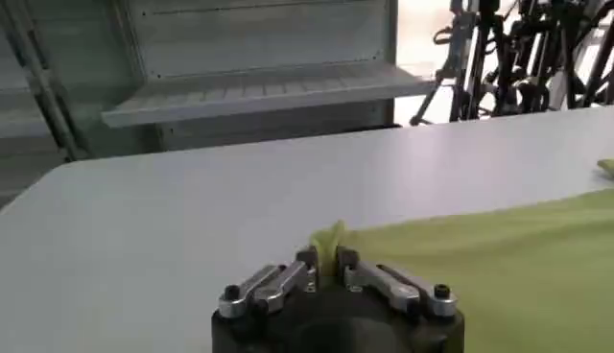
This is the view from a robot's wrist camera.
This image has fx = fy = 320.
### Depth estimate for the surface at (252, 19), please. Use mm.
I'd say 1080 mm.

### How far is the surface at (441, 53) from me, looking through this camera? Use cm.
That's 124.4 cm.

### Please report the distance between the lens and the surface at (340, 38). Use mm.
1156 mm, roughly.

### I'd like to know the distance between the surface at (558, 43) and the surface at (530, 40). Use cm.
About 24.6 cm, straight-line.

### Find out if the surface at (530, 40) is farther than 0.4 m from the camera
yes

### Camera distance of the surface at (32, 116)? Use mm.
793 mm.

